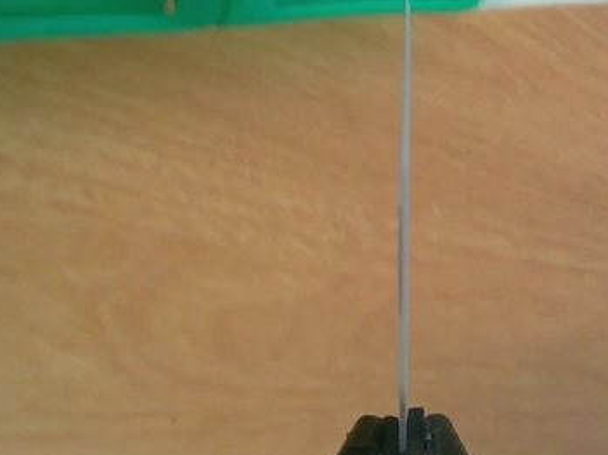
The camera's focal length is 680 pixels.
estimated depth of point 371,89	278mm
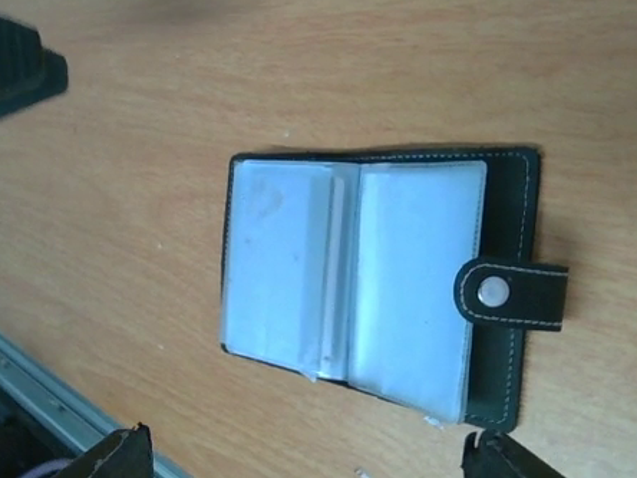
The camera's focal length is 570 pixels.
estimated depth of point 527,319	179mm
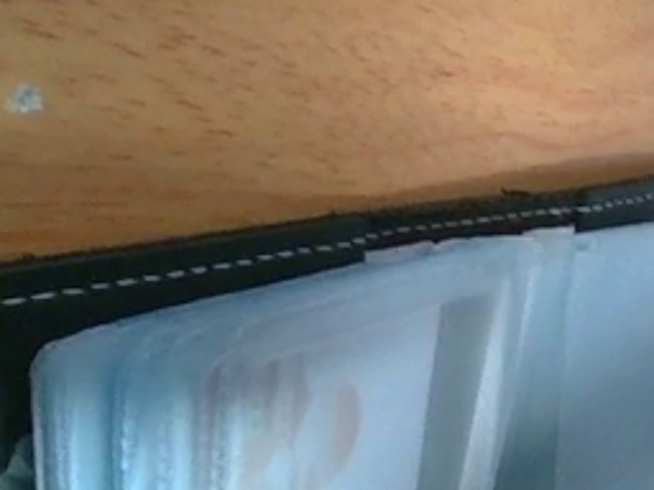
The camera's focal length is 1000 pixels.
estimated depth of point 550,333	148mm
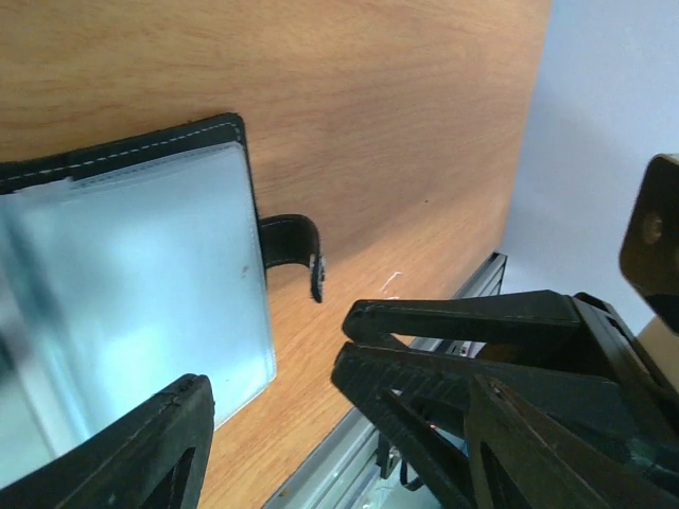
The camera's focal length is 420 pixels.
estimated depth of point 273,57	145mm
